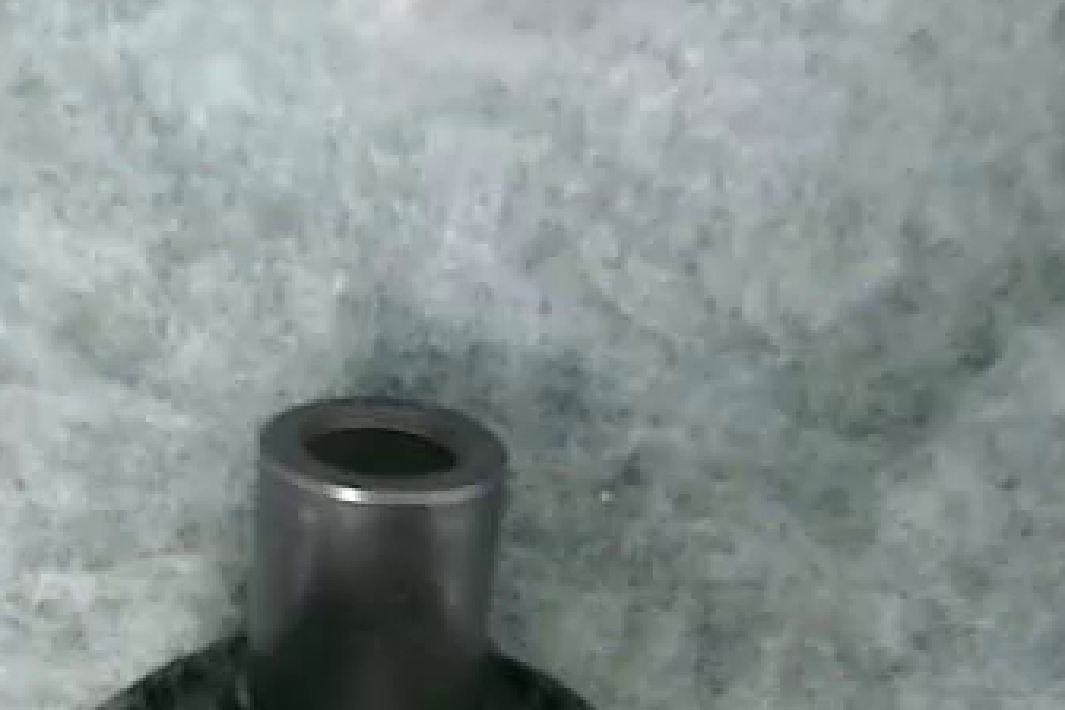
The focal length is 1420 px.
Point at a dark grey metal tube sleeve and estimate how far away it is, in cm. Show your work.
Pixel: (378, 492)
Edges: (253, 634), (490, 655)
Size in the image = √((490 - 253)² + (655 - 634)²) = 238 px
Actual size ≈ 1.8 cm
Distance from the camera = focal length · actual size / size in the image = 1420 · 1.8 / 238 = 10.7 cm
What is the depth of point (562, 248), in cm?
11.5
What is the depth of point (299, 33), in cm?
10.9
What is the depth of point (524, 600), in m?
0.122
